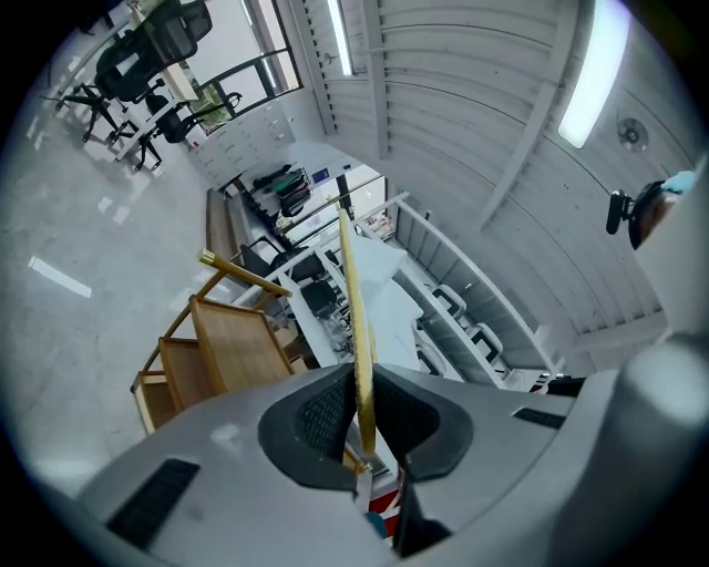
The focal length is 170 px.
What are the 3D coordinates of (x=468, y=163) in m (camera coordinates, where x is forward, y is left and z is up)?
(1.432, -1.221, 1.348)

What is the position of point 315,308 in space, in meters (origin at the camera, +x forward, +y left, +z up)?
(1.421, 0.373, -0.211)

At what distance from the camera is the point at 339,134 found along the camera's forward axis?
299.3 centimetres

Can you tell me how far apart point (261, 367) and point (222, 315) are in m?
0.185

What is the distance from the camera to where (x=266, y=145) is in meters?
2.372

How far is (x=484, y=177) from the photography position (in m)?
1.377

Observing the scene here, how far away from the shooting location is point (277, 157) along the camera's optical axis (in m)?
2.880

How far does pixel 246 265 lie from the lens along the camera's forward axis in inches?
52.50

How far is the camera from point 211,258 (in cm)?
29.5

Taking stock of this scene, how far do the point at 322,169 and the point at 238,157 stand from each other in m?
2.126

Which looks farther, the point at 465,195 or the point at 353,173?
the point at 353,173

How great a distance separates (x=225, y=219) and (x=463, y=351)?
326.6cm

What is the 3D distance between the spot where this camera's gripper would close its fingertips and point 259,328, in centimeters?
55.0

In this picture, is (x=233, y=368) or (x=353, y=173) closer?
(x=233, y=368)

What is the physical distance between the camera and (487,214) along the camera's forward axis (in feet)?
4.788

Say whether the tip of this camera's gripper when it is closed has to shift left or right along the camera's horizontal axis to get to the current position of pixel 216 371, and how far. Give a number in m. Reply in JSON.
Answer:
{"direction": "left", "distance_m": 0.301}

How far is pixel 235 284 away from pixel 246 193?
2.701m

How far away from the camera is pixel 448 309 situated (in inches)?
44.65

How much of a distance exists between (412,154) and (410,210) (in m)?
1.439

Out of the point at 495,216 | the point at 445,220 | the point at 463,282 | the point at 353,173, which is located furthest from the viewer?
the point at 353,173

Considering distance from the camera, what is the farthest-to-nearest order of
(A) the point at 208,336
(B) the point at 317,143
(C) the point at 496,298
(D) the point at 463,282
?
(B) the point at 317,143 → (D) the point at 463,282 → (C) the point at 496,298 → (A) the point at 208,336

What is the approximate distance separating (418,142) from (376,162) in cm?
100.8

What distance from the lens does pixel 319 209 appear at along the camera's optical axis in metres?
5.090

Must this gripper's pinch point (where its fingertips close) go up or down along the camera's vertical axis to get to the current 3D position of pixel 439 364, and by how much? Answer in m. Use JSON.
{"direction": "down", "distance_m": 0.514}

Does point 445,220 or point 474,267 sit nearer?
point 474,267

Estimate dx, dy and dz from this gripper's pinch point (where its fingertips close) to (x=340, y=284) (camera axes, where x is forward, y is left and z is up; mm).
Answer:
(1057, 131, 54)

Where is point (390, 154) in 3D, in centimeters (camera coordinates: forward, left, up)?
(235.0, -53.3, 215.0)
